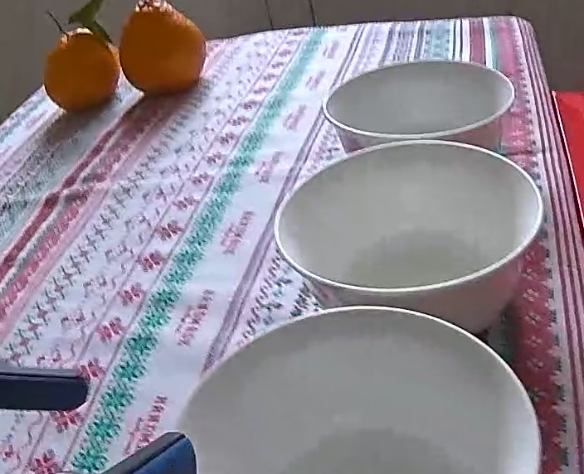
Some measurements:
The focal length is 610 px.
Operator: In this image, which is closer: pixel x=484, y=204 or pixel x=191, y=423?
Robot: Pixel x=191, y=423.
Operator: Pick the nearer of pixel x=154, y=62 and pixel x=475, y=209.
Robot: Pixel x=475, y=209.
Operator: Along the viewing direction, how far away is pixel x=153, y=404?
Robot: 0.268 m.
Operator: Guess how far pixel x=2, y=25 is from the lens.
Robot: 1.255 m.
